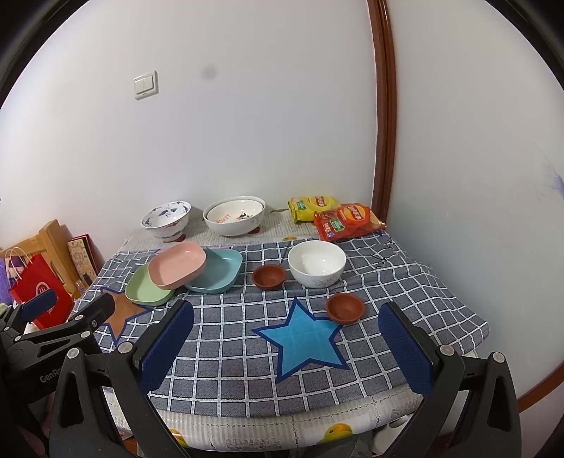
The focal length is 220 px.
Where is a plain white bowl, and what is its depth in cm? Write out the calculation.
Pixel: (316, 263)
Edges: (289, 264), (344, 264)
Apparent size = 344 − 289 = 55 px
True size ≈ 11.8 cm
Depth = focal length × true size ÷ apparent size = 220 × 11.8 ÷ 55 = 47.2 cm
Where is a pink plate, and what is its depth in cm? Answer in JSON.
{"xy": [179, 264], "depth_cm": 48.4}
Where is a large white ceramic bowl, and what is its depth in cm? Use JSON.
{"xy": [159, 218], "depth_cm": 67.5}
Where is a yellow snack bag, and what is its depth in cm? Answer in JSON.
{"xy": [302, 207], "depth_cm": 67.0}
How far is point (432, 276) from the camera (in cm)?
46.5
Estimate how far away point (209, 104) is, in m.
0.555
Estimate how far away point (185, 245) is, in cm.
51.0
